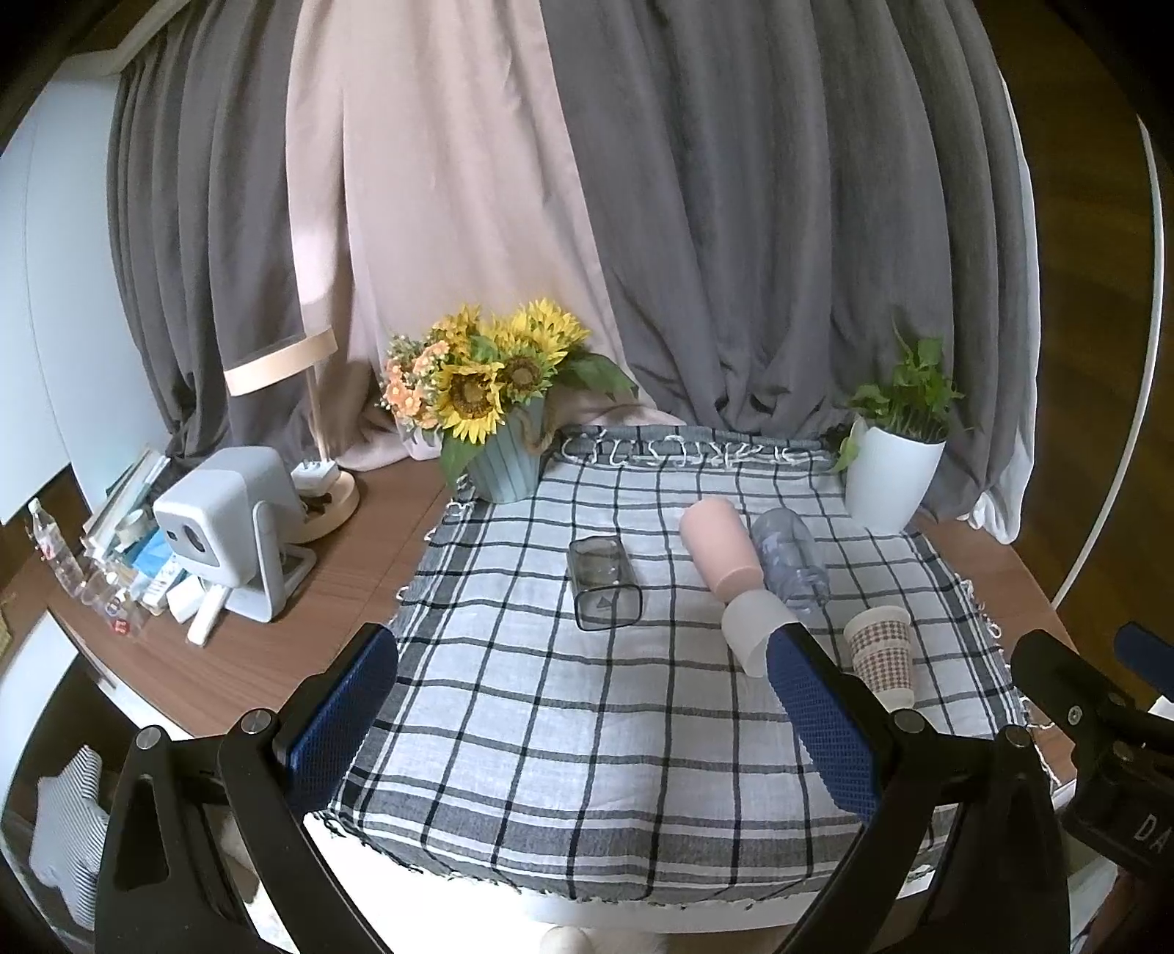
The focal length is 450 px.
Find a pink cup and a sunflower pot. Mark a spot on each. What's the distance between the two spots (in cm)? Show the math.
Pink cup: pixel (715, 534), depth ~ 47.3 cm
Sunflower pot: pixel (503, 475), depth ~ 61.6 cm
Offset across the image ~ 26.2 cm
Depth offset = 61.6 - 47.3 = 14.3 cm
Distance = sqrt(offset across the image**2 + depth offset**2) = sqrt(26.2**2 + 14.3**2) = 29.8 cm
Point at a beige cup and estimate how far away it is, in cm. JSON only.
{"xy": [878, 634], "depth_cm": 33.2}
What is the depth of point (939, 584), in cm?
43.7
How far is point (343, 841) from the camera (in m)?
0.256
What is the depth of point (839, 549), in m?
0.517
